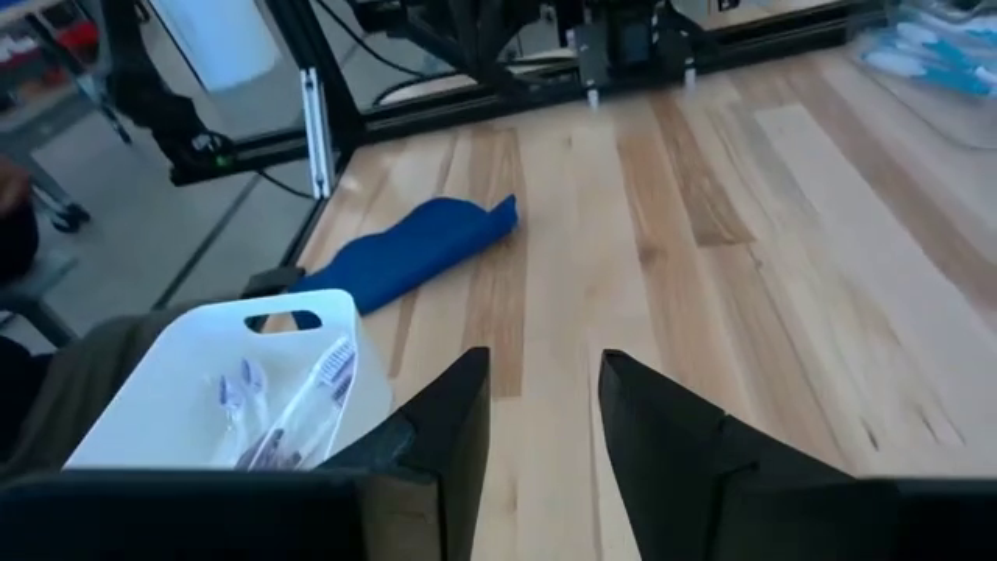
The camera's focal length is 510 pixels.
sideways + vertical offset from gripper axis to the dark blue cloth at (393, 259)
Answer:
Left by 10.3 cm; down by 8.0 cm.
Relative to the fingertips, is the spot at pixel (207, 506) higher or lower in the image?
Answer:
Lower.
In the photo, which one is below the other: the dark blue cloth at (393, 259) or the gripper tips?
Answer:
The gripper tips.
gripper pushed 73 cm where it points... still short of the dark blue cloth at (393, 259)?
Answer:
No.
